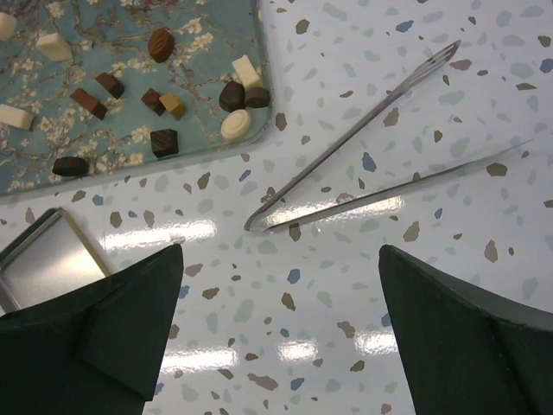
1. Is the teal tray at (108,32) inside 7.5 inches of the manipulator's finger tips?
no
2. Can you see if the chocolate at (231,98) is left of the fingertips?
yes
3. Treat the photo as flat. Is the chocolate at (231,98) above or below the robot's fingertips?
above
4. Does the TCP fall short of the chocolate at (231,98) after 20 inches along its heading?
no
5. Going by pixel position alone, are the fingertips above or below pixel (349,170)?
below
